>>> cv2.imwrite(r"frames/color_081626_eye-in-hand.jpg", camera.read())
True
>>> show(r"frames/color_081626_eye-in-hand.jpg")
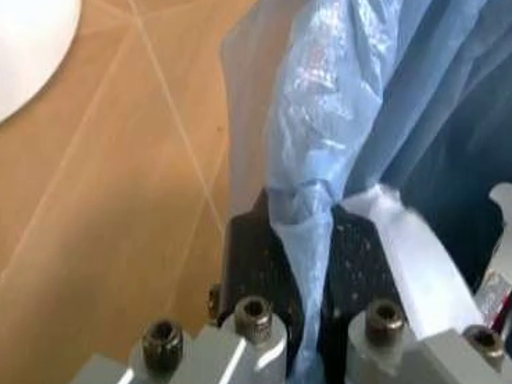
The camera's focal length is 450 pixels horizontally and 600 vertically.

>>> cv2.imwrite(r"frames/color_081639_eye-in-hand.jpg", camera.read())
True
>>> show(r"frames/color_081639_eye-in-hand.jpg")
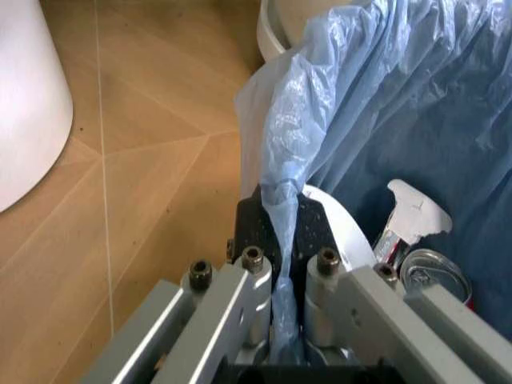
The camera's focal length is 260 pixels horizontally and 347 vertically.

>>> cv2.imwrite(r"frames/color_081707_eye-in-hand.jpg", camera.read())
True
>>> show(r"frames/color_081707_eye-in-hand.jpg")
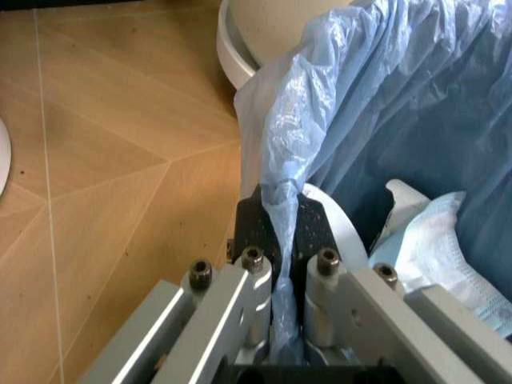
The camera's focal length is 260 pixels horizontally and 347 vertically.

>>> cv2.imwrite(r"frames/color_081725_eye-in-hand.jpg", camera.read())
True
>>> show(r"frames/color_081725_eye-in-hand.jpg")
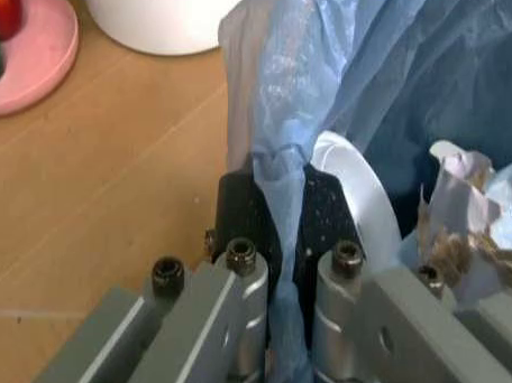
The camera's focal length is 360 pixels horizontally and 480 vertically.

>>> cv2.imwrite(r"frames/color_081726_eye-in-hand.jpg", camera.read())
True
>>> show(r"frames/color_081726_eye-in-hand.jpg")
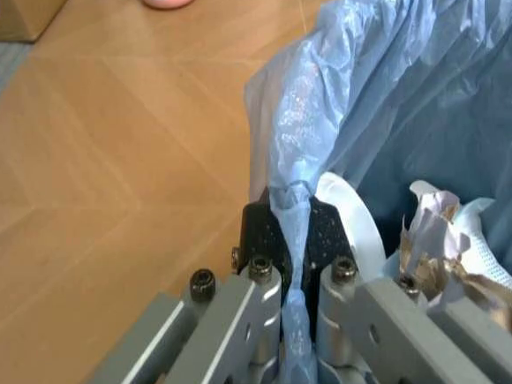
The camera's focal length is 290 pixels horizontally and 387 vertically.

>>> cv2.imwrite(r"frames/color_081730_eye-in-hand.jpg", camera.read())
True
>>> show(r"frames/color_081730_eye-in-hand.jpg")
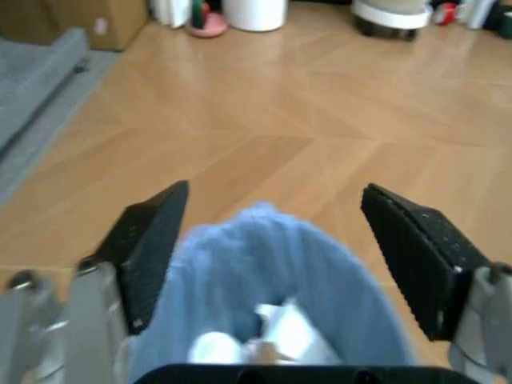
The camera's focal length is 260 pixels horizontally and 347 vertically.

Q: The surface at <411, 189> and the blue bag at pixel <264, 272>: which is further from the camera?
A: The surface at <411, 189>
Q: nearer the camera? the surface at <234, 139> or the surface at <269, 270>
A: The surface at <269, 270>
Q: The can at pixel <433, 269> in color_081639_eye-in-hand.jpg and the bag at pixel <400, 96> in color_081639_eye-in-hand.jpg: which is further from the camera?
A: The can
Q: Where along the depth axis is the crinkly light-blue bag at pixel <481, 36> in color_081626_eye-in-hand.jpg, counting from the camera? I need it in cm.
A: Around 16.6 cm
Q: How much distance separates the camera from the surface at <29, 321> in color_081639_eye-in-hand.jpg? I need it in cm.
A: Around 34.7 cm
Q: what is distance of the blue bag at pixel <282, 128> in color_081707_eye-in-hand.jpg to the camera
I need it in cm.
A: Around 10.5 cm
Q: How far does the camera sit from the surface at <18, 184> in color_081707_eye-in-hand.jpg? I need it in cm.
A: Around 42.6 cm
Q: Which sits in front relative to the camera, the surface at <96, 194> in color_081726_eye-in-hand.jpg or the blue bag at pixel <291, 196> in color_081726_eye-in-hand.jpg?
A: The blue bag at pixel <291, 196> in color_081726_eye-in-hand.jpg
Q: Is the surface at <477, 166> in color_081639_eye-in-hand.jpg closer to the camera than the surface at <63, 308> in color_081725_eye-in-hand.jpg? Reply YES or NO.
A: YES
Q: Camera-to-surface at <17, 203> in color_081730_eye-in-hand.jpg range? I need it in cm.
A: Around 61.9 cm
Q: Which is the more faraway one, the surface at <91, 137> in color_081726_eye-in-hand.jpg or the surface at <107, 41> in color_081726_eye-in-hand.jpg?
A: The surface at <107, 41> in color_081726_eye-in-hand.jpg
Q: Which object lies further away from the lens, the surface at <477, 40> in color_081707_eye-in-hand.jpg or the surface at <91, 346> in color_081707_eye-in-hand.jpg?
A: The surface at <91, 346> in color_081707_eye-in-hand.jpg
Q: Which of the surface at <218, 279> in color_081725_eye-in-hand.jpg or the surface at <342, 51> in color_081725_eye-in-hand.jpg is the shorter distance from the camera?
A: The surface at <218, 279> in color_081725_eye-in-hand.jpg
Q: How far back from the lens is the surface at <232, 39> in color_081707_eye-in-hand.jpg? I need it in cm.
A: Around 52.6 cm
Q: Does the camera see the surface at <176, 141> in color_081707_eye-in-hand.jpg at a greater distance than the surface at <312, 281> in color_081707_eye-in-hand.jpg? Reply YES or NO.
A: YES
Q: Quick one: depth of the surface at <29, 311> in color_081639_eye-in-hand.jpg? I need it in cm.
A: Around 35.1 cm
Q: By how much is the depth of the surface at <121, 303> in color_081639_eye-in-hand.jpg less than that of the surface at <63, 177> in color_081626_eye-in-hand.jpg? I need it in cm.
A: 5.9 cm
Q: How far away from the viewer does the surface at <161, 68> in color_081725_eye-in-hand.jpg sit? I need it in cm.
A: Around 57.1 cm
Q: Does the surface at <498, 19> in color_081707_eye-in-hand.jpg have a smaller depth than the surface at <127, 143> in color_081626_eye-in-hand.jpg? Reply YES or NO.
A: YES
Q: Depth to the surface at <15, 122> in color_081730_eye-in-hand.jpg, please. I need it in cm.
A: Around 70.1 cm
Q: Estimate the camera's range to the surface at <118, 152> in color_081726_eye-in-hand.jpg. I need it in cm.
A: Around 63.0 cm
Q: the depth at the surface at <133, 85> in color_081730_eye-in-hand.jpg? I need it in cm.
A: Around 96.7 cm
